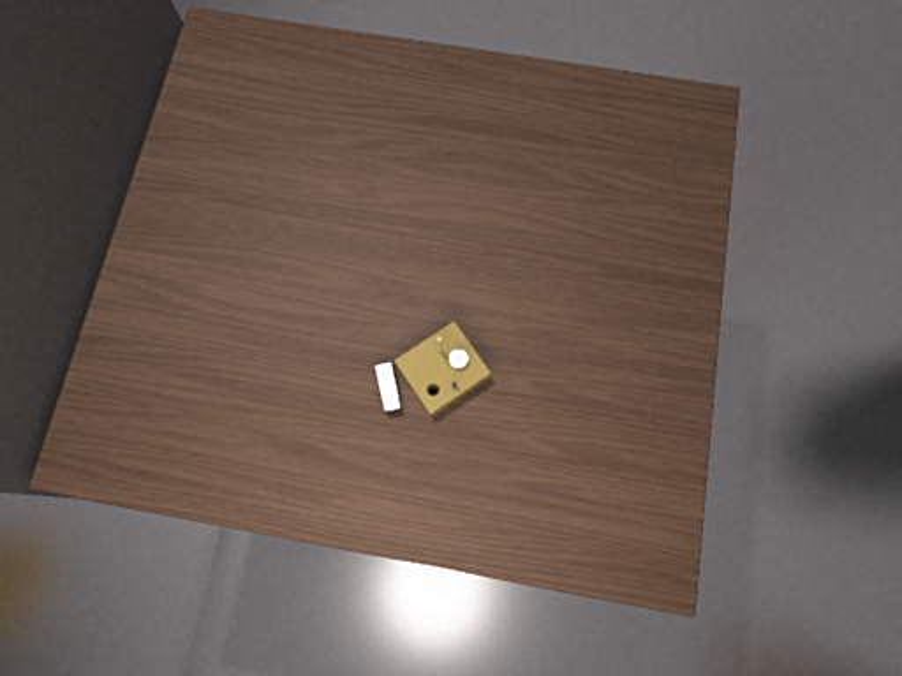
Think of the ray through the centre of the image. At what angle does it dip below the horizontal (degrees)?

75

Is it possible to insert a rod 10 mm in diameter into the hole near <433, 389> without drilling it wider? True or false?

true

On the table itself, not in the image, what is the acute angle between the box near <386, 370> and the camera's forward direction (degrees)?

11

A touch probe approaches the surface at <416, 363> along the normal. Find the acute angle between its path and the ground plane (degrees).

90

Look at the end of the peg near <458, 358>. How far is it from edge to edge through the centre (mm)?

22

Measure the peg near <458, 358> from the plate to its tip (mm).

9

